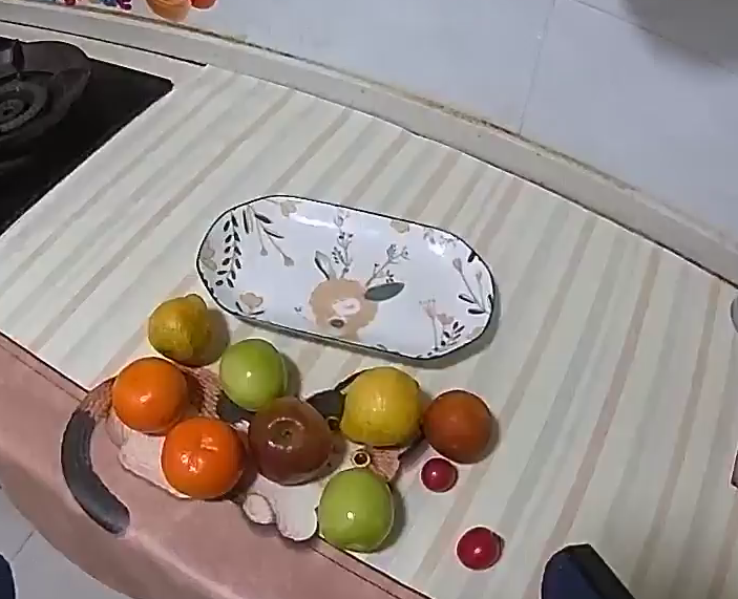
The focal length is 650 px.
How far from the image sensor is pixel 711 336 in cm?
63.2

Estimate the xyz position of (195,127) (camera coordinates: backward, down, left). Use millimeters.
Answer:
(-751, -214, 206)

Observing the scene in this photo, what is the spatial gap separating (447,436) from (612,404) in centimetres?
18.5

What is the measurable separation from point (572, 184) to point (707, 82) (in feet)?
0.687

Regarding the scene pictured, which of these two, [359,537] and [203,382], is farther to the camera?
[203,382]

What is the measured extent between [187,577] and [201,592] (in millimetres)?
15

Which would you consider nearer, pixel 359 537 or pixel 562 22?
pixel 359 537

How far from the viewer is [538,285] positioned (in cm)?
64.4

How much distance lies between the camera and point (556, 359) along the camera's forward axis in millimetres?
591

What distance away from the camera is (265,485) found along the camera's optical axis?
490mm

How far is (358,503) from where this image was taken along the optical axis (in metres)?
0.444

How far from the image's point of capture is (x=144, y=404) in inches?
18.78

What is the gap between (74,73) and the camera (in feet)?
2.397

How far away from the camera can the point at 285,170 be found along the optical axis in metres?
0.712

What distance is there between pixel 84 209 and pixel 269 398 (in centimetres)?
33.2

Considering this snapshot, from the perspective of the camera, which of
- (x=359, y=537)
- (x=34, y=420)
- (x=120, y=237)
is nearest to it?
(x=359, y=537)

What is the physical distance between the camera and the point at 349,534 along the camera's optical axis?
0.441 meters

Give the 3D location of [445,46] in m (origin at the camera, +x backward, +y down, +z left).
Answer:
(-0.680, -0.282, -0.091)

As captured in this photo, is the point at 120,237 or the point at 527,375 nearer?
the point at 527,375

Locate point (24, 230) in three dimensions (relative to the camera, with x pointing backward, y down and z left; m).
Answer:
(-0.633, -0.083, 0.373)

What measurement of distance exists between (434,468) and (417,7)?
1.574ft

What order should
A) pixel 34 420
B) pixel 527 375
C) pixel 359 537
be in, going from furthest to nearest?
1. pixel 527 375
2. pixel 34 420
3. pixel 359 537

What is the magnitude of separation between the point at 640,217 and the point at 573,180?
89mm
